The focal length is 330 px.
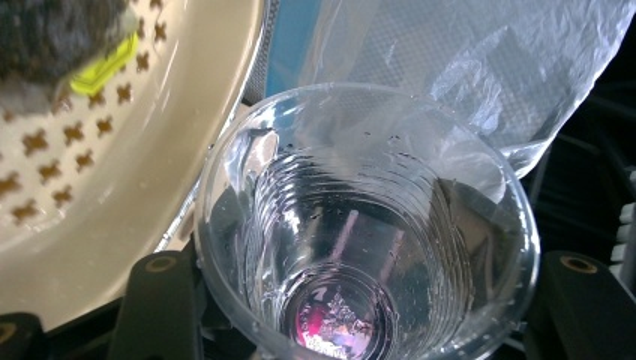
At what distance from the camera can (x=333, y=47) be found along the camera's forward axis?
17.7 centimetres

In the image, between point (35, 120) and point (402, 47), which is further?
point (402, 47)

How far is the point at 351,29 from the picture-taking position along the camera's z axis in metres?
0.168

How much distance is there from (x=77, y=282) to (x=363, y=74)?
0.156m

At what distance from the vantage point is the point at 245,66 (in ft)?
0.418

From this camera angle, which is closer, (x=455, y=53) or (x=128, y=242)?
(x=128, y=242)

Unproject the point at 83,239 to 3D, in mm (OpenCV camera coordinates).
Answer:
(-78, 20, 107)

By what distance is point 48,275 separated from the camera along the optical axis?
0.100 meters

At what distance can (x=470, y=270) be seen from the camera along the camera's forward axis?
0.097m

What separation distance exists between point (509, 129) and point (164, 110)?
0.165 m

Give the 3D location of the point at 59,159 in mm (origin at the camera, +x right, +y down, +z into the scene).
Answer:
(-75, -6, 93)

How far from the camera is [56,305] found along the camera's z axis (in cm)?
9.8

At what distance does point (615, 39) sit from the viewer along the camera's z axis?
147mm

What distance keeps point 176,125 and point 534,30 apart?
0.535ft

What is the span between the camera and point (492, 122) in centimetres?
16.9

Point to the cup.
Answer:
[368,225]

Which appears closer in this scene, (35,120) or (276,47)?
(35,120)

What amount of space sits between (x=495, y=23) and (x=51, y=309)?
20.2cm
